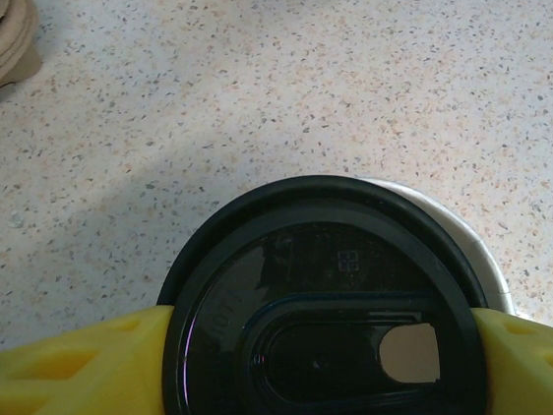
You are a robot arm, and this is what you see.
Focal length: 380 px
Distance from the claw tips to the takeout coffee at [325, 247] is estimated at 0.8 inches.
